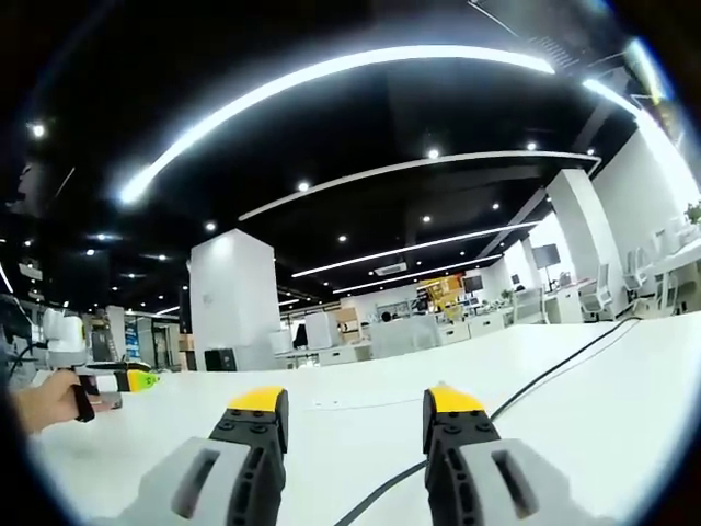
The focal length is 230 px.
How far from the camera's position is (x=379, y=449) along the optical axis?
0.211 metres

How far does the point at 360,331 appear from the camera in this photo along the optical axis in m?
3.223

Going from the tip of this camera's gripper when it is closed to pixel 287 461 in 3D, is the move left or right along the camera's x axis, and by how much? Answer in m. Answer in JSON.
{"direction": "left", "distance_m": 0.088}

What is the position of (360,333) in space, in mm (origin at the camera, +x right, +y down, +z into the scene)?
(99, 776, 3192)

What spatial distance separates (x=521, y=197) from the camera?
372.0 cm

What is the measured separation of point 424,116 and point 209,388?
2935 mm

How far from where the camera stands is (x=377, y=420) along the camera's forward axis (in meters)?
0.304

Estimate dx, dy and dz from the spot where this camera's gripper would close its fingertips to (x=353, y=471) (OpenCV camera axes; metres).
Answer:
(-0.012, 0.138, 0.044)

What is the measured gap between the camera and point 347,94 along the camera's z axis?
1.716 meters

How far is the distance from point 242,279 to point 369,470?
3.091m

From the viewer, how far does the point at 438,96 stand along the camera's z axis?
1752 mm

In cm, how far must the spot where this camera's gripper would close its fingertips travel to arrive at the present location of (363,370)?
68.7

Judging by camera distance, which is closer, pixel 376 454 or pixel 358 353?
pixel 376 454

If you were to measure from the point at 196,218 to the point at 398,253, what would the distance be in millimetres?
4233

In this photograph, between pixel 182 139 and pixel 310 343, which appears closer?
pixel 182 139

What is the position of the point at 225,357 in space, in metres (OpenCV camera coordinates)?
(-1.457, 0.898, 2.220)

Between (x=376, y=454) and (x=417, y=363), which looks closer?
(x=376, y=454)

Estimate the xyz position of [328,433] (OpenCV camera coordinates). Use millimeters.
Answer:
(-37, 223, 278)

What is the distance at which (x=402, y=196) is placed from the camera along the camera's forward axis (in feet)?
11.680

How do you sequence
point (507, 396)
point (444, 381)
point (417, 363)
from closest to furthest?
point (507, 396), point (444, 381), point (417, 363)

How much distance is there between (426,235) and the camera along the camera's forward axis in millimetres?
4996

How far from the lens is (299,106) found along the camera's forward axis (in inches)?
69.30

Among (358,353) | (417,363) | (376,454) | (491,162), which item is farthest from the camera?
(491,162)

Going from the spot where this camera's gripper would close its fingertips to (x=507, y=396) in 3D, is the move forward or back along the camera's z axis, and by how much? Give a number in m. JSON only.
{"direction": "forward", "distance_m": 0.117}

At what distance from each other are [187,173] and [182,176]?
0.102 metres

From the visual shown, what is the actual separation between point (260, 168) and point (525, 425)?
3064mm

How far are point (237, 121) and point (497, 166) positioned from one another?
3.633 metres
